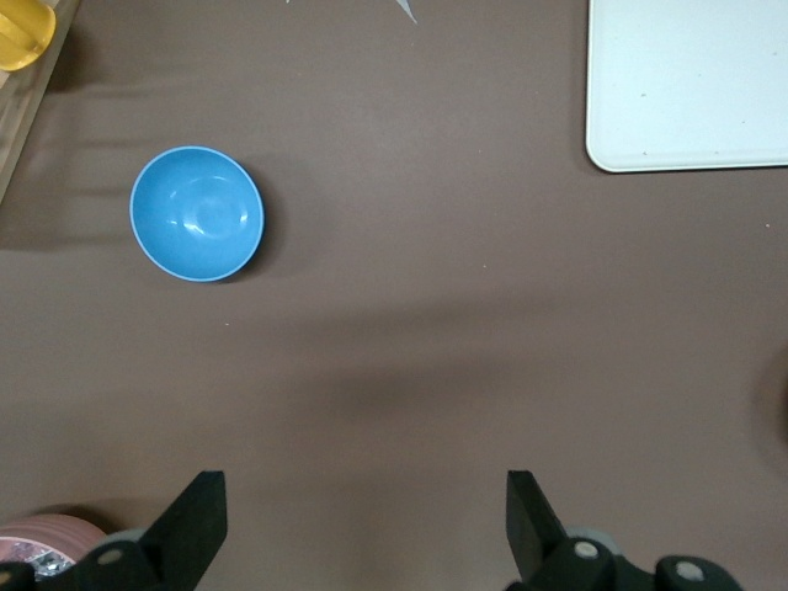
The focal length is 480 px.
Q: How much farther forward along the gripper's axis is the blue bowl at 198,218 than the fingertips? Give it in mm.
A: 363
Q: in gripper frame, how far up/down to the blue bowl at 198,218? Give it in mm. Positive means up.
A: 120
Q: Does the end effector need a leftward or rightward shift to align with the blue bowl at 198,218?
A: left
